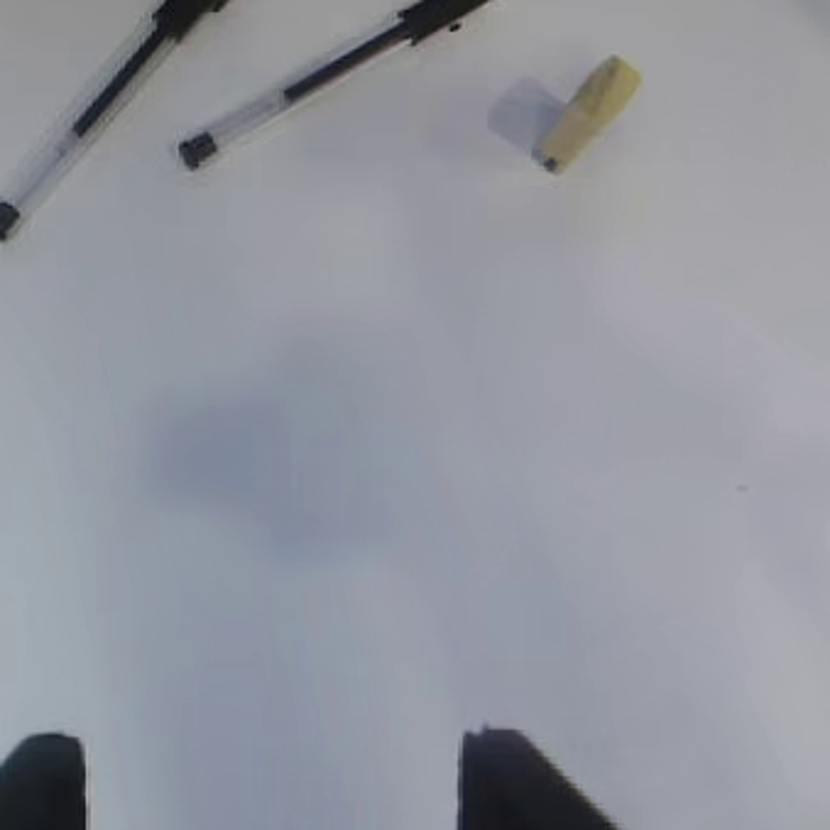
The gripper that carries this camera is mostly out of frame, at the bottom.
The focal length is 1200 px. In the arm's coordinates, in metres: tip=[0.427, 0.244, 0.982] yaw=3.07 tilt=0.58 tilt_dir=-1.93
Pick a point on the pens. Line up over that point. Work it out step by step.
Pens: pixel (118, 89)
Where the gripper would land: (119, 760)
Offset right in the picture ≈ -0.007 m
Offset up in the picture ≈ 0.194 m
Picture right, in the arm's axes = (cos(yaw), sin(yaw)) = (cos(3.07), sin(3.07)) = (-0.997, 0.072)
Picture up, in the arm's axes = (-sin(yaw), cos(yaw)) = (-0.072, -0.997)
Move = offset right × picture right + offset up × picture up = -0.007 × (-0.997, 0.072) + 0.194 × (-0.072, -0.997) = (-0.007, -0.194) m
Target = tip + move = (0.427, 0.244) + (-0.007, -0.194) = (0.420, 0.050) m
Distance to move = √((-0.007)² + (-0.194)²) = 0.194 m
Lined up to begin with (within 0.02 m)? 0.194 ≥ 0.02, so no
